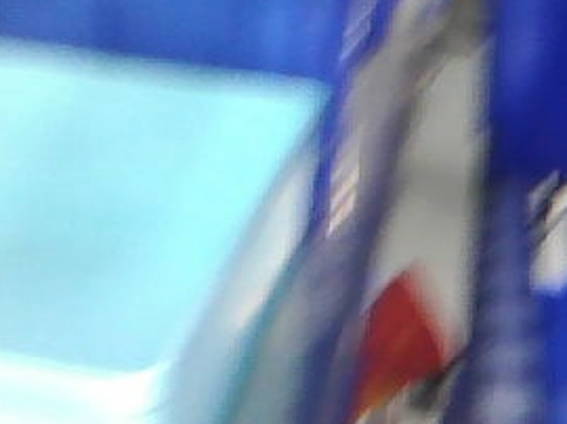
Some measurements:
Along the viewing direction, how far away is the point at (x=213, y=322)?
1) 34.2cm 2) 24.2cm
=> 1
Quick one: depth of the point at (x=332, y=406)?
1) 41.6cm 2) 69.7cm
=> 1
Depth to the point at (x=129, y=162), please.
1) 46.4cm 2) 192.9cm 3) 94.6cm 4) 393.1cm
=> 1
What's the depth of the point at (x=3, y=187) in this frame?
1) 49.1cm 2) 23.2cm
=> 1
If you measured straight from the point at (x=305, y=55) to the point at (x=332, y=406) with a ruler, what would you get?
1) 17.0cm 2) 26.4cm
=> 1
